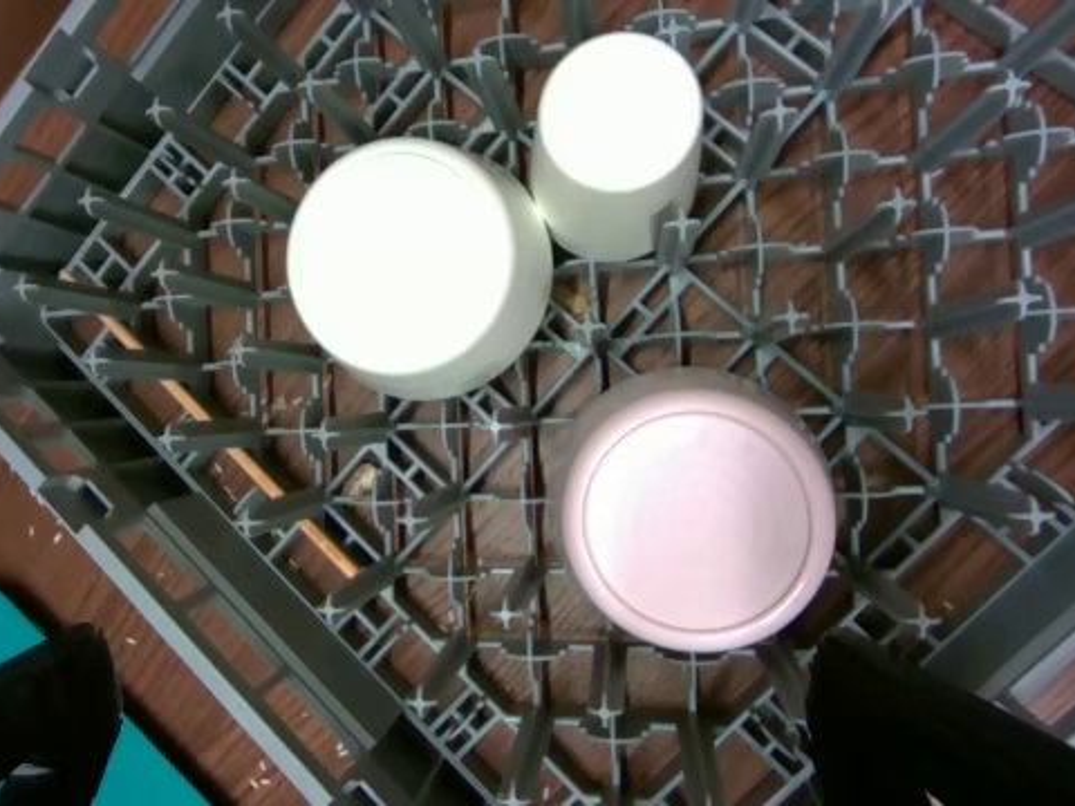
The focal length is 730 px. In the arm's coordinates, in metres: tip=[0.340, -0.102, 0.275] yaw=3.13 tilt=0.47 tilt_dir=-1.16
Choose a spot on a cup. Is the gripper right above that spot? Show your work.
Cup: pixel (697, 491)
Where the gripper would land: (563, 487)
Gap right in the picture ≈ 0.050 m
Gap up in the picture ≈ 0.001 m
Picture right, in the arm's axes = (cos(yaw), sin(yaw)) = (cos(3.13), sin(3.13)) = (-1.000, 0.012)
Picture up, in the arm's axes = (-sin(yaw), cos(yaw)) = (-0.012, -1.000)
Move = gap right × picture right + gap up × picture up = 0.050 × (-1.000, 0.012) + 0.001 × (-0.012, -1.000) = (-0.050, 0.000) m
Target = tip + move = (0.340, -0.102) + (-0.050, 0.000) = (0.290, -0.102) m
Length of the move = √((-0.050)² + 0.000²) = 0.050 m
Lined up (within 0.02 m)? 0.050 ≥ 0.02, so no
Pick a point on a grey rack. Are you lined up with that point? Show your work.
Grey rack: pixel (388, 645)
Where the gripper would land: (563, 487)
Gap right in the picture ≈ -0.097 m
Gap up in the picture ≈ -0.097 m
Picture right, in the arm's axes = (cos(yaw), sin(yaw)) = (cos(3.13), sin(3.13)) = (-1.000, 0.012)
Picture up, in the arm's axes = (-sin(yaw), cos(yaw)) = (-0.012, -1.000)
Move = gap right × picture right + gap up × picture up = -0.097 × (-1.000, 0.012) + (-0.097) × (-0.012, -1.000) = (0.098, 0.096) m
Target = tip + move = (0.340, -0.102) + (0.098, 0.096) = (0.438, -0.006) m
Length of the move = √(0.098² + 0.096²) = 0.137 m
Lined up (within 0.02 m)? 0.137 ≥ 0.02, so no
